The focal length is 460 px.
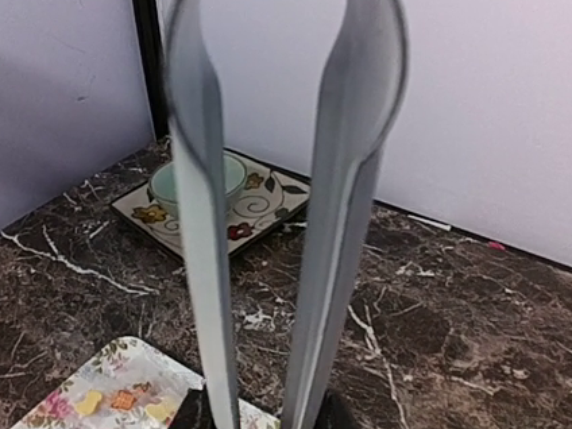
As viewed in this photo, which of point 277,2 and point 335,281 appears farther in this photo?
point 277,2

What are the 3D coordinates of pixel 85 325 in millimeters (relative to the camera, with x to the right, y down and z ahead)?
(-209, 121, 448)

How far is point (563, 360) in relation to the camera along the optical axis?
38.2 cm

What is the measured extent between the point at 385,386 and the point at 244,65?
1.607 ft

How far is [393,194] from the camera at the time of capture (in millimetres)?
625

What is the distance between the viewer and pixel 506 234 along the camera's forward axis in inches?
21.52

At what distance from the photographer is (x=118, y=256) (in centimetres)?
53.8

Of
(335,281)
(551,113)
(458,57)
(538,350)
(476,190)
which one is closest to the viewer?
(335,281)

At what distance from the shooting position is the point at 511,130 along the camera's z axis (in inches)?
18.83

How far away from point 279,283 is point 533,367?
0.277 meters

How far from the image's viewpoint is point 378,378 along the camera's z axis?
394mm

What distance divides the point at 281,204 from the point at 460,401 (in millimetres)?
336

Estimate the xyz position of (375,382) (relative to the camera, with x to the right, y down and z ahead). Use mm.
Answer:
(80, 150, 390)

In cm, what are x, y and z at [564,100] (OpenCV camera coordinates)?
(29.9, -11.5, 42.3)

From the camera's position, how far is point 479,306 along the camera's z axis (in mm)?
452

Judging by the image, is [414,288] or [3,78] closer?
[414,288]

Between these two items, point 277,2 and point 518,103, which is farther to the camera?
point 277,2

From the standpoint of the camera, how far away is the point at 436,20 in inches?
18.35

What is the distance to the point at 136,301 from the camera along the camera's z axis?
47.8 centimetres

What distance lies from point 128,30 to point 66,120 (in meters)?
0.190

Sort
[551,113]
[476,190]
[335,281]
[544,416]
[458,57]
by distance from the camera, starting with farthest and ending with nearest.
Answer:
[476,190], [458,57], [551,113], [544,416], [335,281]

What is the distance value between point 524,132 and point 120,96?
0.636 m

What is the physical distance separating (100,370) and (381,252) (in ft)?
1.084
